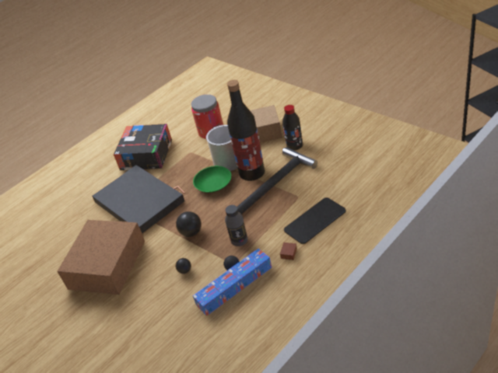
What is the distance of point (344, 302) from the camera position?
1062 mm

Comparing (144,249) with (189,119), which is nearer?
(144,249)

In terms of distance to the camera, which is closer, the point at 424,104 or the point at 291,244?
the point at 291,244

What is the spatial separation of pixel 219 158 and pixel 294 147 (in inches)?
8.83

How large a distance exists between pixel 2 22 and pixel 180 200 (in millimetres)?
4277

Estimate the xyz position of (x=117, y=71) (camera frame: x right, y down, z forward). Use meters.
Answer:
(-0.914, -0.800, 4.151)

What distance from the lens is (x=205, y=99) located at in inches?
71.33

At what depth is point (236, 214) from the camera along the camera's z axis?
4.720 ft

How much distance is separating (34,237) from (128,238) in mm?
340

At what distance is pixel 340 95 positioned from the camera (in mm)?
3483

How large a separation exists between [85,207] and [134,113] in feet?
1.519

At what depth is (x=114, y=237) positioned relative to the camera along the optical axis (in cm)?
149.2

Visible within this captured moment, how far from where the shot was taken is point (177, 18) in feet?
15.193

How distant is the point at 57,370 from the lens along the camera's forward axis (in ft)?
4.308

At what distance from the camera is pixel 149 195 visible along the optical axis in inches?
65.35

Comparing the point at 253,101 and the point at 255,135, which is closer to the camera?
the point at 255,135

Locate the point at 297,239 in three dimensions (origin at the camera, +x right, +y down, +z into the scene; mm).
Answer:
(120, 132, 1471)
